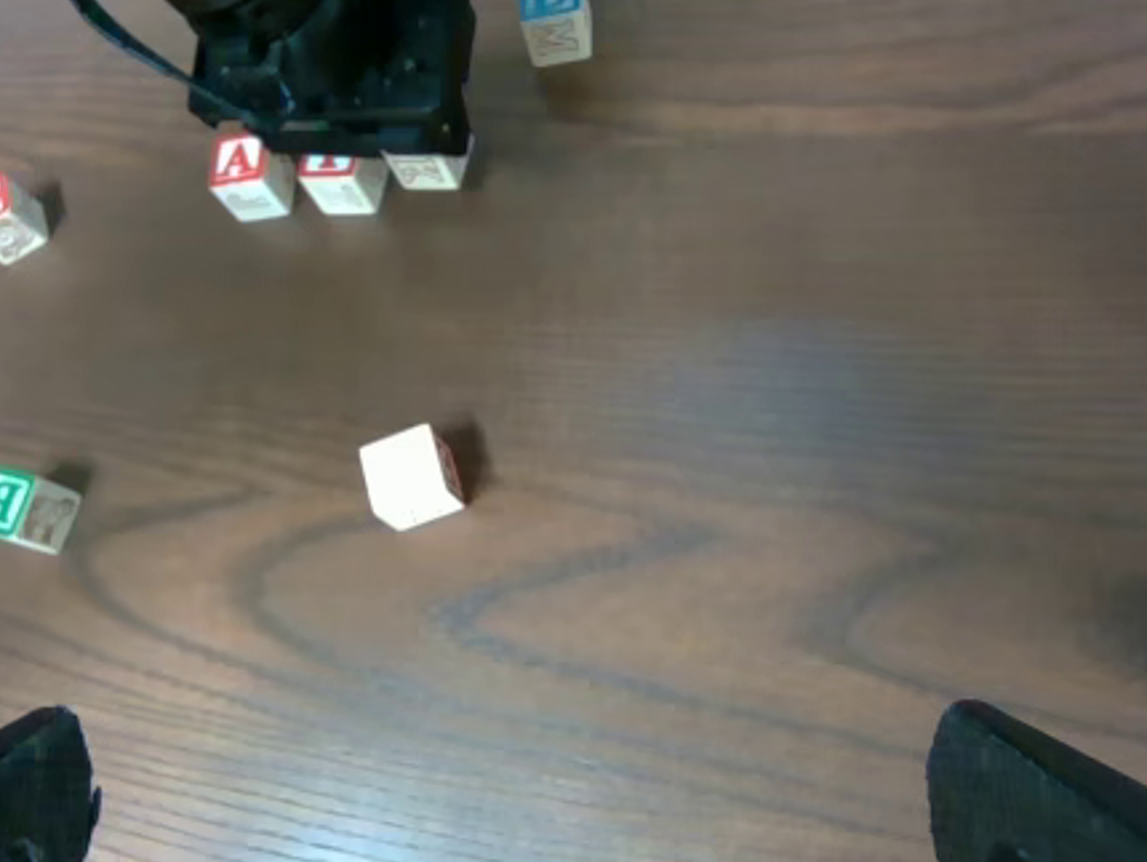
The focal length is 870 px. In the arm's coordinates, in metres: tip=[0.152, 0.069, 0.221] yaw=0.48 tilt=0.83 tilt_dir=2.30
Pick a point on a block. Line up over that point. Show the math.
Block: at (406, 460)
Going straight down, the gripper lands at: (675, 786)
Error right in the picture: about -0.094 m
Error up in the picture: about 0.120 m
Picture right, in the arm's axes = (cos(yaw), sin(yaw)) = (cos(0.48), sin(0.48)) = (0.887, 0.462)
Picture up, in the arm's axes = (-sin(yaw), cos(yaw)) = (-0.462, 0.887)
Move = error right * picture right + error up * picture up = -0.094 * (0.887, 0.462) + 0.120 * (-0.462, 0.887) = (-0.139, 0.063) m
Goal = tip + move = (0.152, 0.069) + (-0.139, 0.063) = (0.013, 0.132) m
Distance to move = sqrt((-0.139)^2 + 0.063^2) = 0.153 m
Lined up already (within 0.02 m)? 0.153 >= 0.02, so no
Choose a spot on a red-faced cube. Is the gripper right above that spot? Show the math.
Red-faced cube: at (340, 177)
Going straight down, the gripper lands at: (675, 786)
Error right in the picture: about -0.133 m
Error up in the picture: about 0.263 m
Picture right, in the arm's axes = (cos(yaw), sin(yaw)) = (cos(0.48), sin(0.48)) = (0.887, 0.462)
Picture up, in the arm's axes = (-sin(yaw), cos(yaw)) = (-0.462, 0.887)
Move = error right * picture right + error up * picture up = -0.133 * (0.887, 0.462) + 0.263 * (-0.462, 0.887) = (-0.239, 0.172) m
Goal = tip + move = (0.152, 0.069) + (-0.239, 0.172) = (-0.087, 0.241) m
Distance to move = sqrt((-0.239)^2 + 0.172^2) = 0.294 m
Lined up (within 0.02 m)? 0.294 >= 0.02, so no
